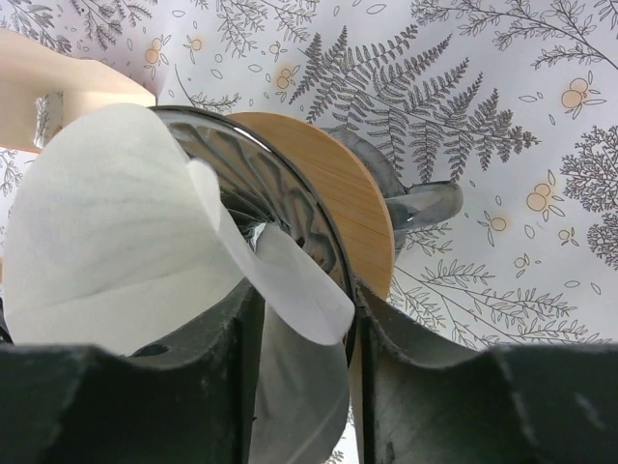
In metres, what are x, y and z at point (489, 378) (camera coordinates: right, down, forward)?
(0.018, 0.015, 0.038)

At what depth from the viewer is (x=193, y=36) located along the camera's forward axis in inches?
11.25

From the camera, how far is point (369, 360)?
87 millimetres

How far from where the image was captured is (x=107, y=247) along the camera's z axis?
5.24 inches

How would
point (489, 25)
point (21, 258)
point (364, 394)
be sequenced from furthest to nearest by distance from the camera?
point (489, 25)
point (21, 258)
point (364, 394)

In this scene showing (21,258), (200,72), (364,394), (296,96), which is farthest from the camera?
(200,72)

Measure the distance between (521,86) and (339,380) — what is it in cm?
20.0

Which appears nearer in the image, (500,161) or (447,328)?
(500,161)

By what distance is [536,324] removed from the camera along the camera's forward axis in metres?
0.23

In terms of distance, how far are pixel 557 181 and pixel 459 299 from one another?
91mm

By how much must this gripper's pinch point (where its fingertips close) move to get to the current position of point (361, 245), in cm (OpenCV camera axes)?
(2.5, -1.3, 0.9)

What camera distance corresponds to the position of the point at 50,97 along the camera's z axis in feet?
1.11

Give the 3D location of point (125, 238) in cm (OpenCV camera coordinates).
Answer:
(-6.4, 0.2, 13.3)

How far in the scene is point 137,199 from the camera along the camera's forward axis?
0.411 ft

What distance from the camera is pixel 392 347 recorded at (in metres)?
0.07

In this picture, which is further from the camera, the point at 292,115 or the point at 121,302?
the point at 292,115

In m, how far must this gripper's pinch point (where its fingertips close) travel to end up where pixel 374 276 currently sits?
0.03

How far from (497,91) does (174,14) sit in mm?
241

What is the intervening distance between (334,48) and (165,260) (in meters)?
0.19

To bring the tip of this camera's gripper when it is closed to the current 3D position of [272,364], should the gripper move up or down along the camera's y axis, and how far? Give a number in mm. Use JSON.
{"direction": "down", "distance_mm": 30}

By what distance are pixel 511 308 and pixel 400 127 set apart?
0.13 m

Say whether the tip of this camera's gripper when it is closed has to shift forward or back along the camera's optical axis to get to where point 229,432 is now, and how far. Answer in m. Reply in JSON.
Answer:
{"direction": "back", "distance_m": 0.069}

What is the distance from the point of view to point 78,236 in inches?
5.08

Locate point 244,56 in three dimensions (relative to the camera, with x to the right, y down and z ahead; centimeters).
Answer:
(-4.6, -12.9, 27.4)

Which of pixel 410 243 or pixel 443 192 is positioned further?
pixel 410 243

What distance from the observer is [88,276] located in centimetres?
13.6

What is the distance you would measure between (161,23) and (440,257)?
274 mm
